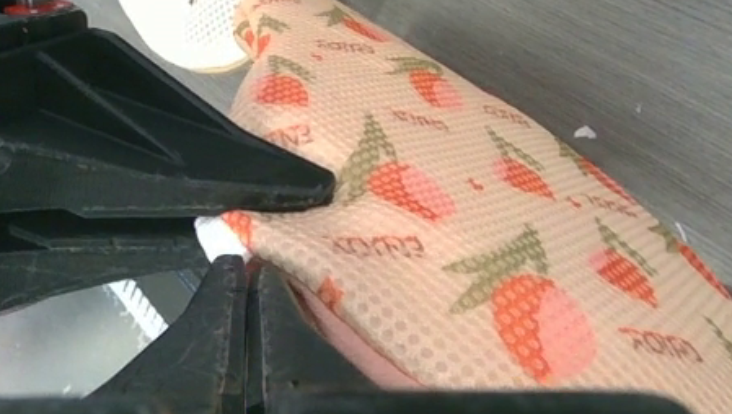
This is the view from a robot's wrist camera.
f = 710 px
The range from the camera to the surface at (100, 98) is sixteen centimetres.
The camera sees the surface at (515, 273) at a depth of seventeen centimetres.
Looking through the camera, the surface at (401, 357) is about fourteen centimetres away.
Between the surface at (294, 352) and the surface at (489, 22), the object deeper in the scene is the surface at (489, 22).
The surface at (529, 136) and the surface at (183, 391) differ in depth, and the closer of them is the surface at (183, 391).
